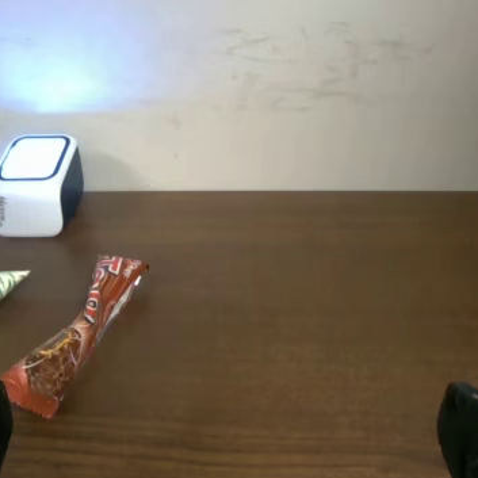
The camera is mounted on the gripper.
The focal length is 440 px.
how far from the snack at (38,378) are the gripper tips right now
[1] 8.4 centimetres
[2] 25.4 centimetres
[3] 4.9 centimetres
[4] 14.6 centimetres
2

